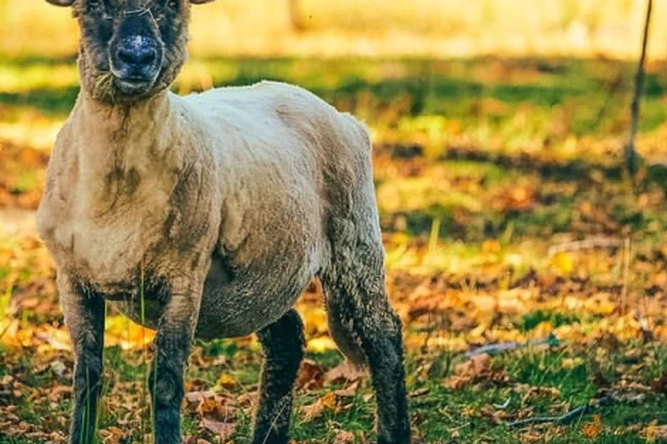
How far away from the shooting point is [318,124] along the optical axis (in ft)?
42.9

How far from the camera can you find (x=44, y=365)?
15.3 metres

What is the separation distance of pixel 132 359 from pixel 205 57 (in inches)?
847

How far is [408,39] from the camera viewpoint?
4183 centimetres

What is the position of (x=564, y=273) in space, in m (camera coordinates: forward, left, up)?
(19.55, -1.58, -0.35)

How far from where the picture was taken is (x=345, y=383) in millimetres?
15376

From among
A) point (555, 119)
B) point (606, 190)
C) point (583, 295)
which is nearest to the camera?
point (583, 295)

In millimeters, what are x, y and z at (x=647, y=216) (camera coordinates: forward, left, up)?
(22604, -2496, 45)

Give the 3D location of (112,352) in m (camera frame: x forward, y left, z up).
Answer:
(15.64, 1.21, -0.72)

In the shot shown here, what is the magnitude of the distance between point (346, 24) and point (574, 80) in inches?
452

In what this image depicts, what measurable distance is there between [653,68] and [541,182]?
34.8 feet

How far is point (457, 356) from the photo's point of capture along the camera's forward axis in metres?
16.0

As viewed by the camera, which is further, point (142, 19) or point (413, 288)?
point (413, 288)

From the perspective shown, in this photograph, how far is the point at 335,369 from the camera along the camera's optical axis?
1559 centimetres

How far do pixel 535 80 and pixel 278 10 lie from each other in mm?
12661

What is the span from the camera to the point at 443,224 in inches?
870

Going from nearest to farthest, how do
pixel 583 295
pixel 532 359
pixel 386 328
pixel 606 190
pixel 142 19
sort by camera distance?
pixel 142 19 < pixel 386 328 < pixel 532 359 < pixel 583 295 < pixel 606 190

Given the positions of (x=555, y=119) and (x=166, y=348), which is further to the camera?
(x=555, y=119)

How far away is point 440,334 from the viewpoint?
16.8 metres

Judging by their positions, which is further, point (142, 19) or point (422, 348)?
point (422, 348)

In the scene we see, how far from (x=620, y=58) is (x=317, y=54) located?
4009mm

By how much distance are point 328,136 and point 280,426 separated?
137 centimetres

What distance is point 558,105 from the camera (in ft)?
102
